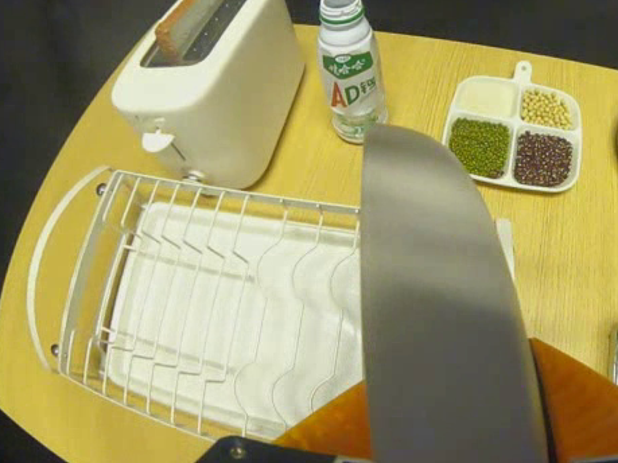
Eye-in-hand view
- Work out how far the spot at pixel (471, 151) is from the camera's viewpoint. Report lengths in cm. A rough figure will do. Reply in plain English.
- Around 42cm.
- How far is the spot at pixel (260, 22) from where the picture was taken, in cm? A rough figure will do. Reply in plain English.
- Looks like 38cm.
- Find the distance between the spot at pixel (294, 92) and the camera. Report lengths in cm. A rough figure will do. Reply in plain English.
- Roughly 50cm.
